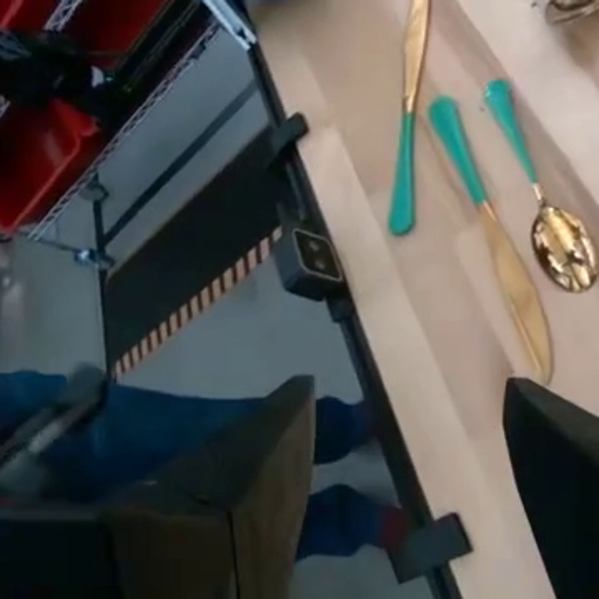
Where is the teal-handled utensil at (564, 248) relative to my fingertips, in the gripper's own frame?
right: 11.6 centimetres, then down: 3.0 centimetres, then forward: 22.7 centimetres

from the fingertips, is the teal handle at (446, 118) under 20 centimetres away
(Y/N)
N

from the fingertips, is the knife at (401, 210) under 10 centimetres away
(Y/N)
N

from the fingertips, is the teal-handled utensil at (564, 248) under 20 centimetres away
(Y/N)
N

